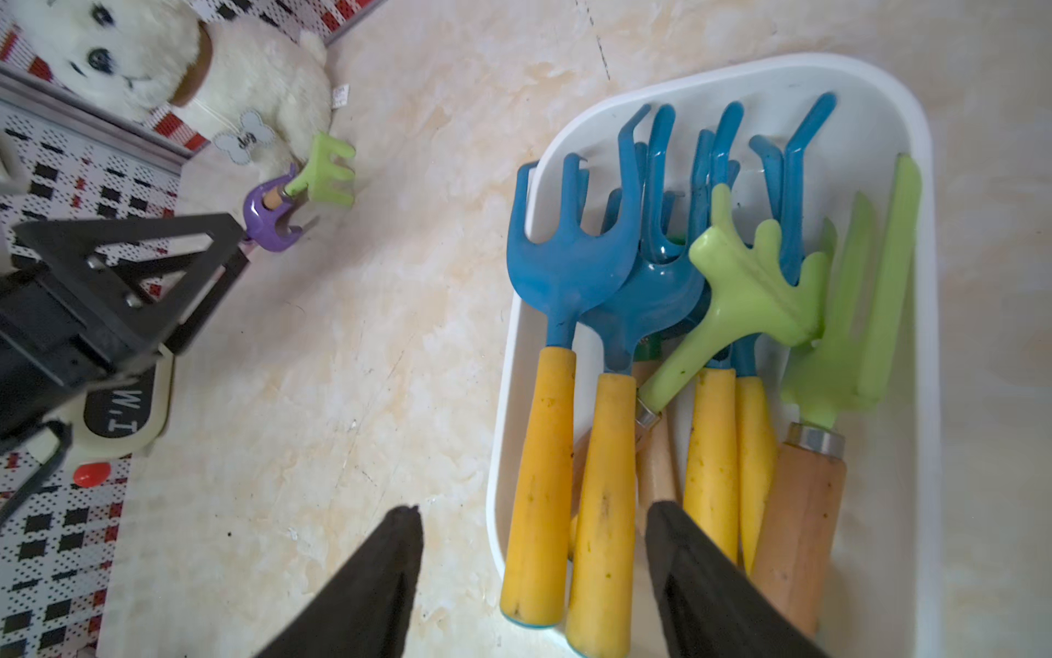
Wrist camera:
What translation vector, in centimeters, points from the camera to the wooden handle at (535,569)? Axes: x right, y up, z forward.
[0.2, -8.7, 13.9]
